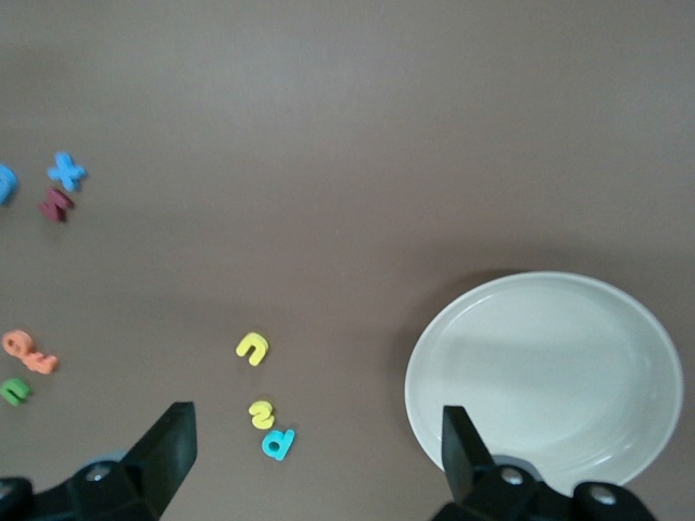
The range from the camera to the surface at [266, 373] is 383 mm.
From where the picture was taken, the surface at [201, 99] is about 333 mm away.
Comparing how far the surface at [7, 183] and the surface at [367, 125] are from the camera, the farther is the surface at [7, 183].
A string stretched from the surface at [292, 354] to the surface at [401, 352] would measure 96 mm.
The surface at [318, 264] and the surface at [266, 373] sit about 117 mm from each other.
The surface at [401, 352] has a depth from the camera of 356 mm.
